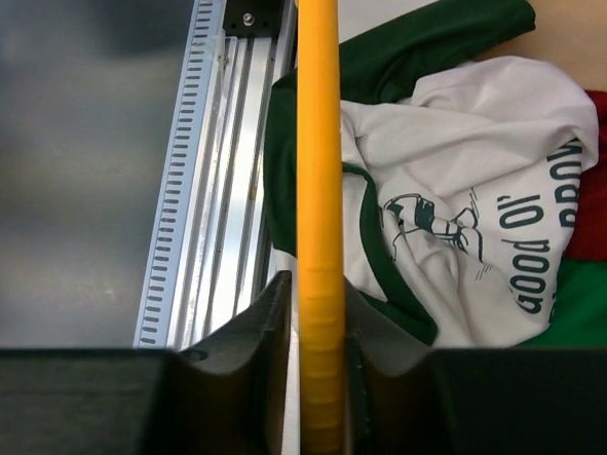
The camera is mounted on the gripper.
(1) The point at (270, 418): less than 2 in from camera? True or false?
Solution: False.
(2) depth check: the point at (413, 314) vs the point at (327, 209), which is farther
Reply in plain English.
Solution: The point at (413, 314) is further away.
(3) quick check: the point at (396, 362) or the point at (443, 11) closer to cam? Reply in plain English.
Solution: That would be the point at (396, 362).
